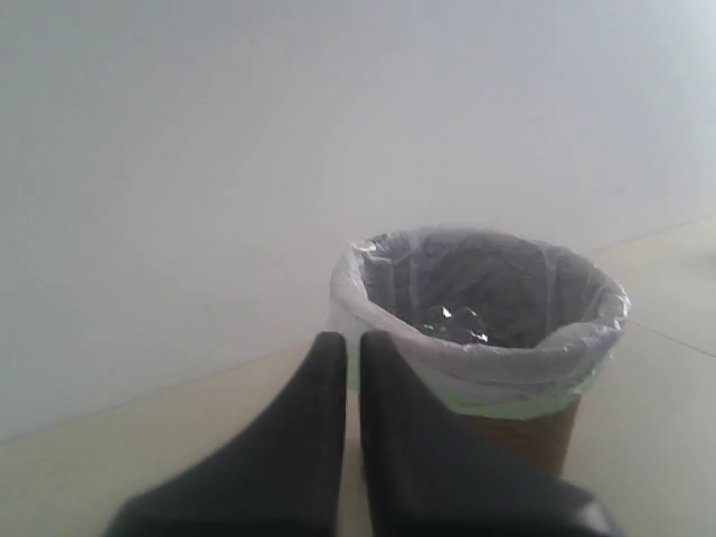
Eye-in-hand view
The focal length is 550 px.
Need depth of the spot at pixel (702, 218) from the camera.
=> Roughly 141.1 cm.
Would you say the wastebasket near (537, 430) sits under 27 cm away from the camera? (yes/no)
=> No.
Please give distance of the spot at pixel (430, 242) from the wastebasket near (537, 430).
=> Roughly 23.9 cm.
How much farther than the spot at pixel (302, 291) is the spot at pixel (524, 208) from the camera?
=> Roughly 20.8 cm.
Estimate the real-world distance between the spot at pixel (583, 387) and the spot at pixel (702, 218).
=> Roughly 122.8 cm.
